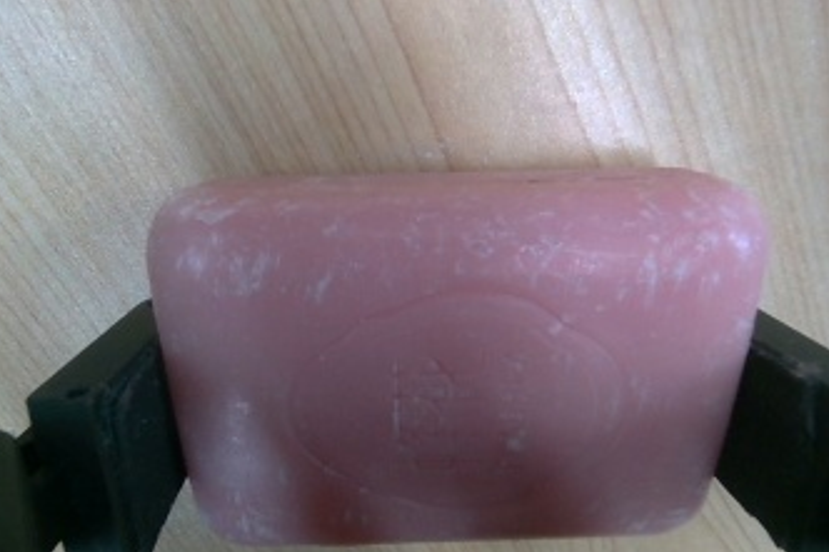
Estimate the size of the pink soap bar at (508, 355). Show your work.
Actual span ≈ 7.2 cm
Edge pixels: (168, 364), (744, 349)
Span in the image = √((744 − 168)² + (364 − 349)²) = 576 px
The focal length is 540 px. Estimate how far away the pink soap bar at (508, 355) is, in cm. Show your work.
Depth = focal length × actual span ÷ span in the image = 540 × 7.2 ÷ 576 = 6.8 cm
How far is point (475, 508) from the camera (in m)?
0.072
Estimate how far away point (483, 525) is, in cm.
7.3
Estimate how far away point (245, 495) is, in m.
0.072
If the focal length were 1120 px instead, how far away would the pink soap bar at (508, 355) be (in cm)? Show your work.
Depth = focal length × actual span ÷ span in the image = 1120 × 7.2 ÷ 576 = 14.0 cm
